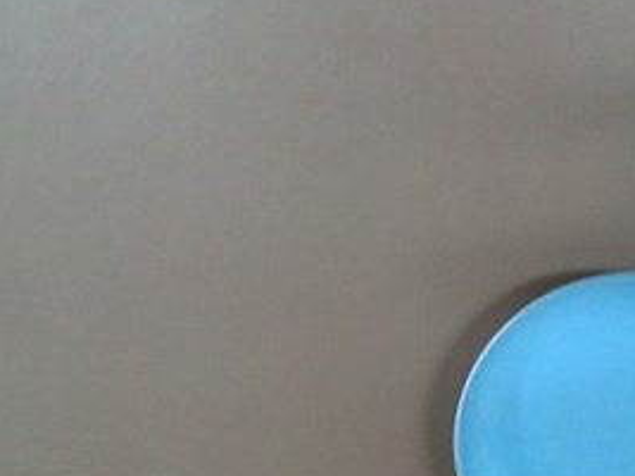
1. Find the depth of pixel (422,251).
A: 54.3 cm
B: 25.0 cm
A: 54.3 cm
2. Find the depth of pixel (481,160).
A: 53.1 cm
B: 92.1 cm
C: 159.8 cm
A: 53.1 cm
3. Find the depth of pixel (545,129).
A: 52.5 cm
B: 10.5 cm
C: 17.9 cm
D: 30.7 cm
A: 52.5 cm
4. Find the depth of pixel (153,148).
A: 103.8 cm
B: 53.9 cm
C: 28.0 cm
B: 53.9 cm
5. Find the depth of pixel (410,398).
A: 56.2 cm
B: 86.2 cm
A: 56.2 cm
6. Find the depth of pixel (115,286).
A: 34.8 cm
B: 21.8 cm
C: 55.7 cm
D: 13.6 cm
C: 55.7 cm
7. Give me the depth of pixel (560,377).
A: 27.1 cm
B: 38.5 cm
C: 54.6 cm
C: 54.6 cm
